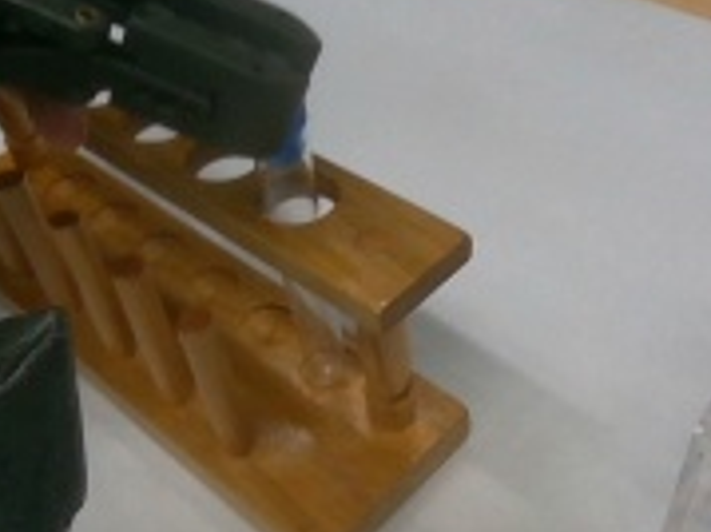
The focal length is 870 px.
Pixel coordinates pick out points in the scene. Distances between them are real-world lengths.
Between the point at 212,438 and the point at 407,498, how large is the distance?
6.1 cm

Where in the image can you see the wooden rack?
(228, 355)

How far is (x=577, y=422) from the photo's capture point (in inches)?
10.75

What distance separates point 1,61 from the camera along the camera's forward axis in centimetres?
17.7

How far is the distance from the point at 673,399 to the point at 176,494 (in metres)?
0.162

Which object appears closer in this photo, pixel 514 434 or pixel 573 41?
pixel 514 434

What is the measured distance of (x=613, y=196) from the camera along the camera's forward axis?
1.162 ft

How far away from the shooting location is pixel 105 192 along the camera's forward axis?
0.359m

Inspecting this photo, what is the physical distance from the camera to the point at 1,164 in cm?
37.6

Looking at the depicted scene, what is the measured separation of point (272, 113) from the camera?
0.197m

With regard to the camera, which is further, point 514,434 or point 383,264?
point 514,434

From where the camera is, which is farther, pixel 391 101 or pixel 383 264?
pixel 391 101

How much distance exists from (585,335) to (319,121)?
0.175 m

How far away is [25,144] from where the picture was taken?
1.192 feet

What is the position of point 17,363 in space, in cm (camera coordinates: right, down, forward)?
(-2.9, 0.8, 7.6)

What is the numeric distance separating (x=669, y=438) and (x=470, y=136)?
0.580 ft

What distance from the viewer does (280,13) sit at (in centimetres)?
20.8

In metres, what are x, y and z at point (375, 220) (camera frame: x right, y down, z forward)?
(0.006, -0.012, 0.222)
